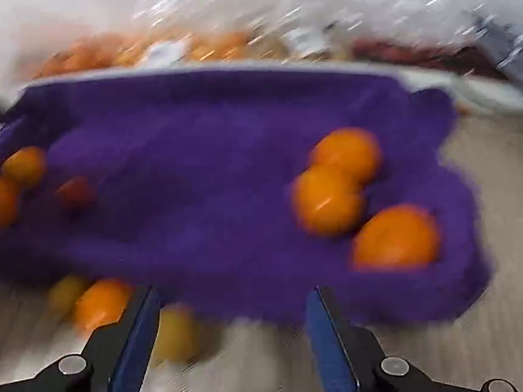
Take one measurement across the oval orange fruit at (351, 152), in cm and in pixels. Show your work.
Real size ~ 4.0 cm
Opposite edges: (321, 140), (380, 165)
Apparent size = sqrt((380 - 321)**2 + (165 - 140)**2) = 64 px
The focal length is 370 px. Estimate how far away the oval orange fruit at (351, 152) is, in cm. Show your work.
Distance from the camera = focal length * real size / apparent size = 370 * 4.0 / 64 = 23.1 cm
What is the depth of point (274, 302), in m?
0.161
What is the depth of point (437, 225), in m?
0.165
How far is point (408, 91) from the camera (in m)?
0.257
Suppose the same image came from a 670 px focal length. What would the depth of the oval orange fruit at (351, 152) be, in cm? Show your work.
Distance from the camera = focal length * real size / apparent size = 670 * 4.0 / 64 = 41.9 cm
